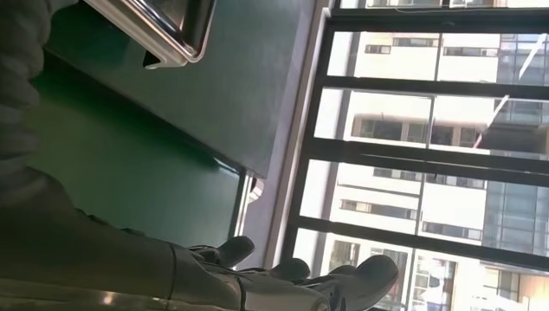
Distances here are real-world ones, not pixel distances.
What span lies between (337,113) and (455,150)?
897 millimetres

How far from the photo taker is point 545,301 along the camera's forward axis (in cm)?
213.1

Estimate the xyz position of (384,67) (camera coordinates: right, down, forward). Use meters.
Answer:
(0.832, -0.667, 2.810)

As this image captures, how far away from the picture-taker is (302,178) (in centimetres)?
287.8

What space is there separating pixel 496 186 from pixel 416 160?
0.539m

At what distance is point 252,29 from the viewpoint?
59.5 cm

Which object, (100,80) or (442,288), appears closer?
(100,80)

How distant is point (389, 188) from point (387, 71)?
88.3 centimetres

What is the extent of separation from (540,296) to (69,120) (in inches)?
106.71

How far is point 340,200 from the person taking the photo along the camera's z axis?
2.756m

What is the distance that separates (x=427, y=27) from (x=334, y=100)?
857 millimetres

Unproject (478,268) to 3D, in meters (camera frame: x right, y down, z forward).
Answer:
(1.329, 0.739, 2.318)

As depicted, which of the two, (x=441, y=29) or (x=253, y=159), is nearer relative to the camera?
(x=253, y=159)

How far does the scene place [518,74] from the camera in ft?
7.979

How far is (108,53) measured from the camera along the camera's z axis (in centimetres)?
34.9

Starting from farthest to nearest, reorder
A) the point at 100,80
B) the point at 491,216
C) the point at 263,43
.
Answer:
the point at 491,216, the point at 263,43, the point at 100,80

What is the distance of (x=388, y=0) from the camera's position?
9.431 ft

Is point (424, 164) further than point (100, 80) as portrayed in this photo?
Yes

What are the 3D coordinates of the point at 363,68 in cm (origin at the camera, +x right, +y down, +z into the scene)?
(68.6, -66.4, 286.4)

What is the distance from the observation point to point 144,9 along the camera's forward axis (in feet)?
0.915

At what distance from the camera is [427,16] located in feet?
8.756

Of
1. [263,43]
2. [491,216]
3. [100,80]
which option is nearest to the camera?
[100,80]

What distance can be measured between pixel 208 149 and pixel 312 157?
2.346 m
